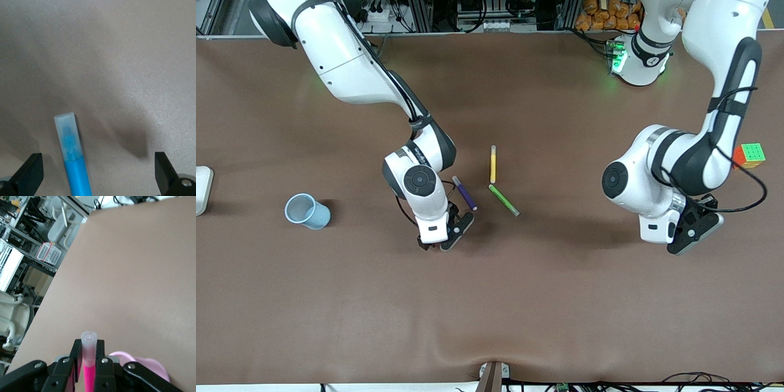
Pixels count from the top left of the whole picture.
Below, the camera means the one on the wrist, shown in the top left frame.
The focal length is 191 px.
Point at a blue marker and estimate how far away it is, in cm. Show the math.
Location: (75, 167)
Edge pixels: (64, 162), (84, 157)
Span in the image = sqrt((84 - 64)**2 + (162 - 157)**2) = 21 px
Real span ~ 1.5 cm
Depth = focal length * real span / span in the image = 191 * 1.5 / 21 = 13.6 cm
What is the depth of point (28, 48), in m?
0.14
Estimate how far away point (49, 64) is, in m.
0.15
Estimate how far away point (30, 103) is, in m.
0.15
